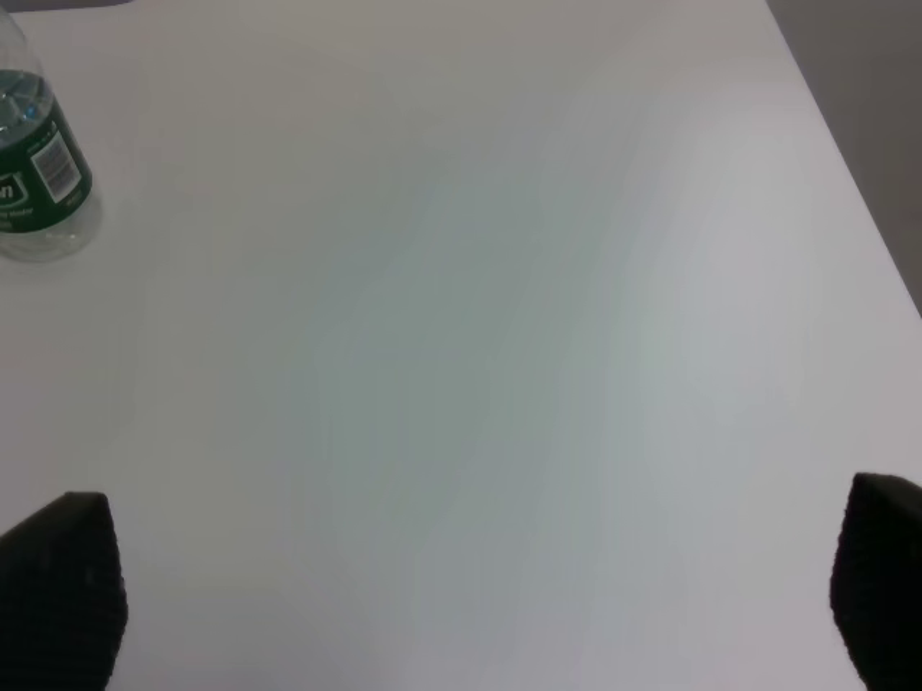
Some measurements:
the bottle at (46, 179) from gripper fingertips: 34.7cm.
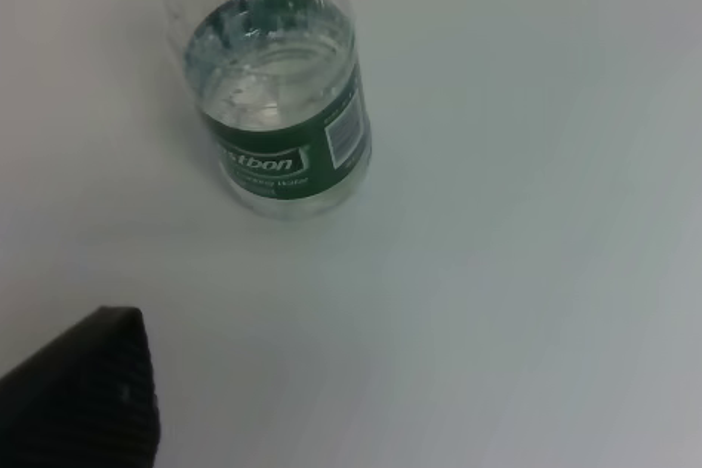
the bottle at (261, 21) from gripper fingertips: 17.6cm.
